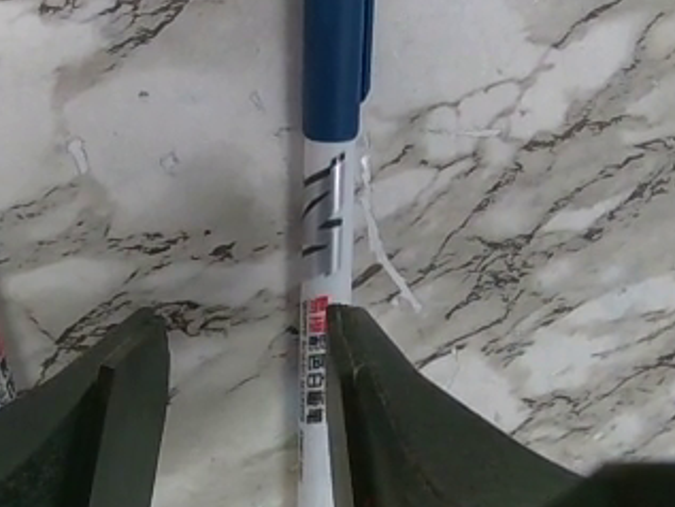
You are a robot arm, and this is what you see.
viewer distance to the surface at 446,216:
181mm
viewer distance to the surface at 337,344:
132mm
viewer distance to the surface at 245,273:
172mm
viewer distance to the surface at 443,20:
165mm
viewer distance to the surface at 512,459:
83mm
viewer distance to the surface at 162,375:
154mm
